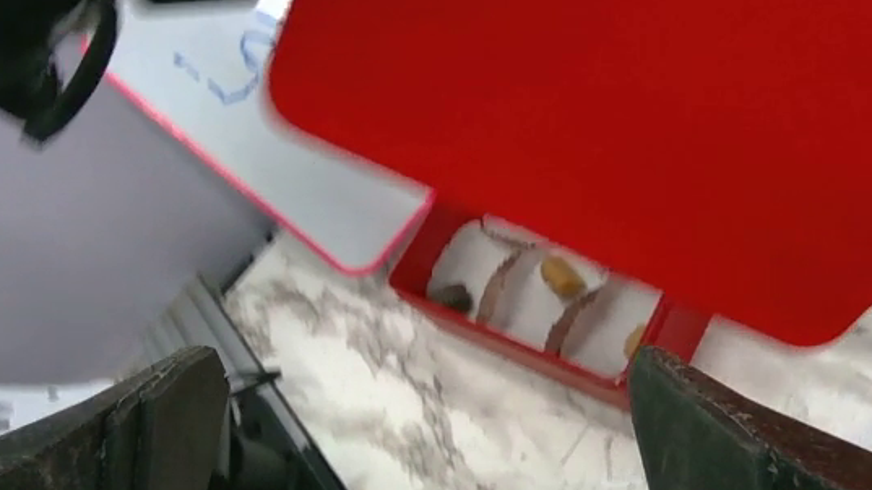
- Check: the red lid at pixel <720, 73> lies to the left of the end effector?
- Nope.
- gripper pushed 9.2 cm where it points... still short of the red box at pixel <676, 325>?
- Yep.
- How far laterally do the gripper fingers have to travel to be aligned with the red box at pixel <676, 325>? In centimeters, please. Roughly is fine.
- Right: 13 cm.
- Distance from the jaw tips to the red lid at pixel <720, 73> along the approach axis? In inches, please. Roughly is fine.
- 3 in.
